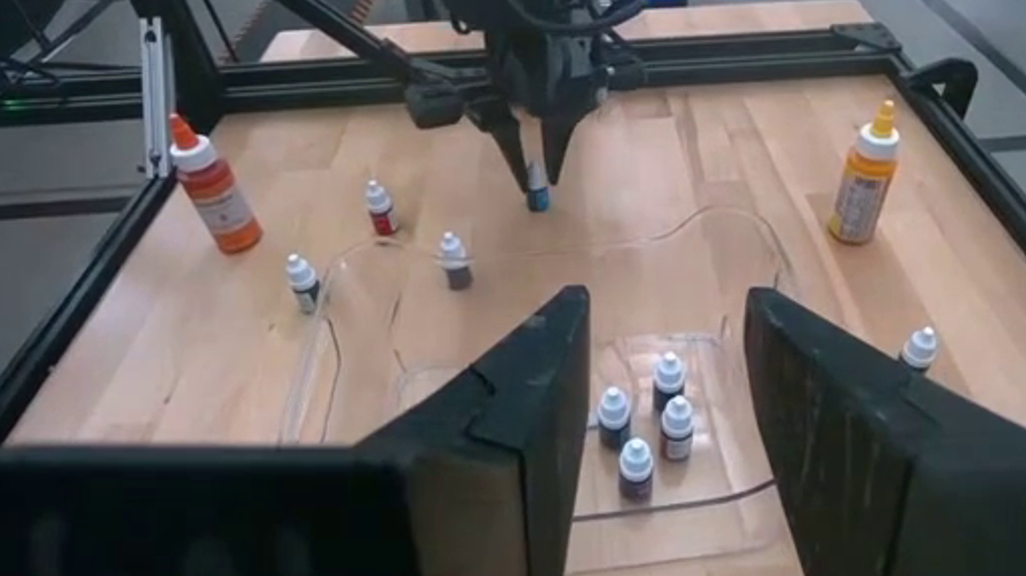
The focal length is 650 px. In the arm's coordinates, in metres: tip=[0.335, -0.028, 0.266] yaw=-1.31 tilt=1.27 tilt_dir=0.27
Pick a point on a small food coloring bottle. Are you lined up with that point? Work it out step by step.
Small food coloring bottle: pixel (615, 406)
Going straight down, the gripper lands: below the picture
Error right in the picture ≈ -0.013 m
Error up in the picture ≈ 0.158 m
Picture right, in the arm's axes = (cos(yaw), sin(yaw)) = (cos(-1.31), sin(-1.31)) = (0.258, -0.966)
Picture up, in the arm's axes = (-sin(yaw), cos(yaw)) = (0.966, 0.258)
Move = error right × picture right + error up × picture up = -0.013 × (0.258, -0.966) + 0.158 × (0.966, 0.258) = (0.149, 0.053) m
New position = tip + move = (0.335, -0.028) + (0.149, 0.053) = (0.484, 0.025) m
Distance to move = √(0.149² + 0.053²) = 0.158 m
Lined up (within 0.02 m)? 0.158 ≥ 0.02, so no
